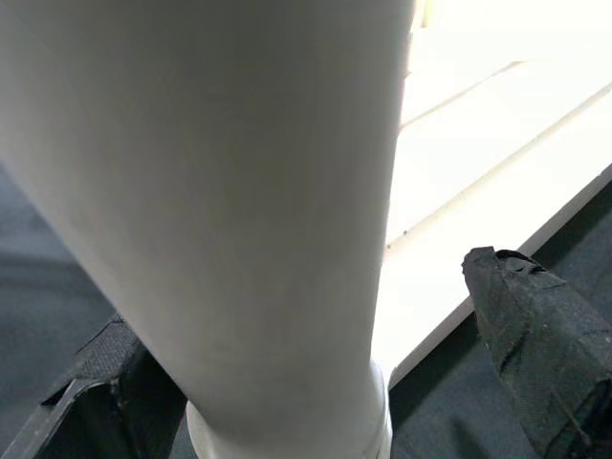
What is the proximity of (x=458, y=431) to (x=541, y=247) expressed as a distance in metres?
0.095

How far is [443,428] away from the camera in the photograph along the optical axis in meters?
0.131

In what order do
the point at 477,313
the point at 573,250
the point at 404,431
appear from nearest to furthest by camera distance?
1. the point at 477,313
2. the point at 404,431
3. the point at 573,250

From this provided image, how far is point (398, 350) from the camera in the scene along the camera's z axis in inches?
5.56

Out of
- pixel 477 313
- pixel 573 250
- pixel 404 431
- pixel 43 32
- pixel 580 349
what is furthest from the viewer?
pixel 573 250

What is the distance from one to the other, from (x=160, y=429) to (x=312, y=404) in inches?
1.14

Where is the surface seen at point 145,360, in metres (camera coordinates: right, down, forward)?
(-0.027, 0.023, 0.065)

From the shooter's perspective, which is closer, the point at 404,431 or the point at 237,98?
the point at 237,98

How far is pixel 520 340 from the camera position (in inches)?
2.85

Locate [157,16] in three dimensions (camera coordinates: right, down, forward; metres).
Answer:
(-0.015, -0.020, 0.038)

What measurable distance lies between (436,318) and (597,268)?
0.290ft

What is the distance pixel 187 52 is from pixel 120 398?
53 millimetres

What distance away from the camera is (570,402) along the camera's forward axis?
0.062 m

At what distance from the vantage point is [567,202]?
0.614ft

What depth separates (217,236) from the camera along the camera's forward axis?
49mm

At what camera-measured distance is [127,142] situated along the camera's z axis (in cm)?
4.3

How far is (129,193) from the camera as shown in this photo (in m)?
0.046

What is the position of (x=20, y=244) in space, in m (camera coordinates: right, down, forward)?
(-0.145, 0.011, 0.193)

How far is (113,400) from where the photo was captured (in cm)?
6.0

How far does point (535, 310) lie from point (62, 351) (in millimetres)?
169

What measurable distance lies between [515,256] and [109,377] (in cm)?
8.4

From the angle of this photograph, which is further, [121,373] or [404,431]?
[404,431]
